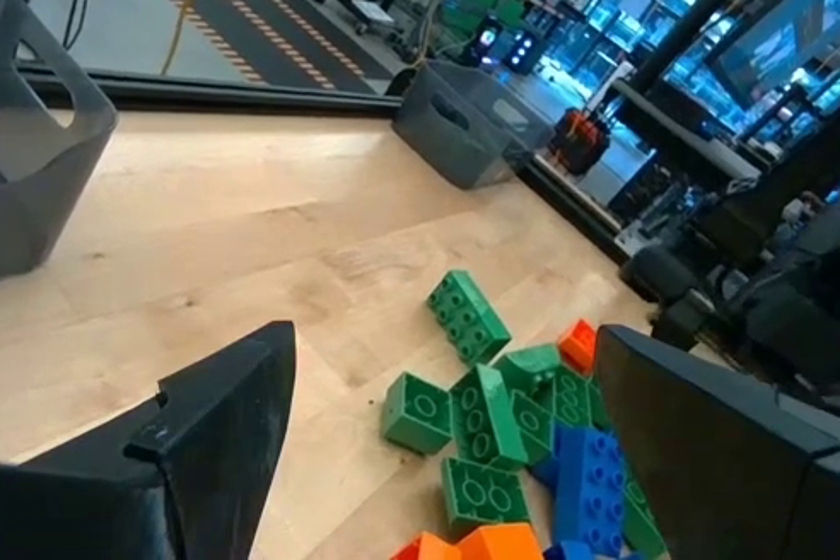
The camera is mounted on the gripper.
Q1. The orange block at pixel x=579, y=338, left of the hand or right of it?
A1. Right, no doubt.

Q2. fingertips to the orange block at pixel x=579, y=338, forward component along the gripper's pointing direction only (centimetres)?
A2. It's 31.0 centimetres.

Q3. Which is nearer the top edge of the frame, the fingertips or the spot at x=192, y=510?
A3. The fingertips are nearer the top of the frame than the spot at x=192, y=510.

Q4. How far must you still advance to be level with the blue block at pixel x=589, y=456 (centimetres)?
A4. About 16.1 centimetres.

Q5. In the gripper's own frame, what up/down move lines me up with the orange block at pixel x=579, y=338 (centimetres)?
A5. Move the gripper 16.3 centimetres down.

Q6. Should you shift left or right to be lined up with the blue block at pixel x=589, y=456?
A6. Confirmed: right.

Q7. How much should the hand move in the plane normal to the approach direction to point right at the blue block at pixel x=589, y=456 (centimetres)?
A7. It's 10.2 centimetres right and 15.9 centimetres down.

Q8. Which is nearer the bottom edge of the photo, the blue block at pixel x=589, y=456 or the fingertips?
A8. The blue block at pixel x=589, y=456 is closer to the bottom edge than the fingertips.

